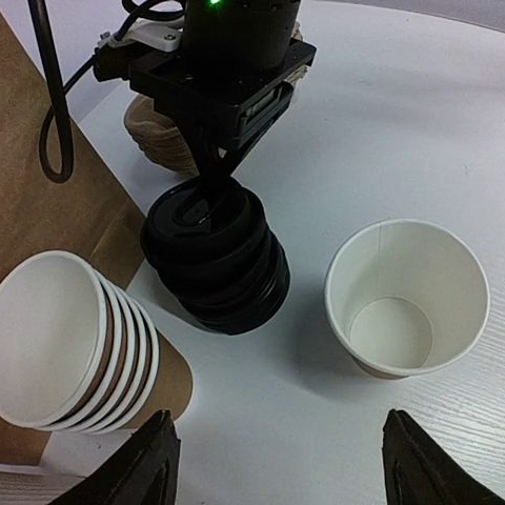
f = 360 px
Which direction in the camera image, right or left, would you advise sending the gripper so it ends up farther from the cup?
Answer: left
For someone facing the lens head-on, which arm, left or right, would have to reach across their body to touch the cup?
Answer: right
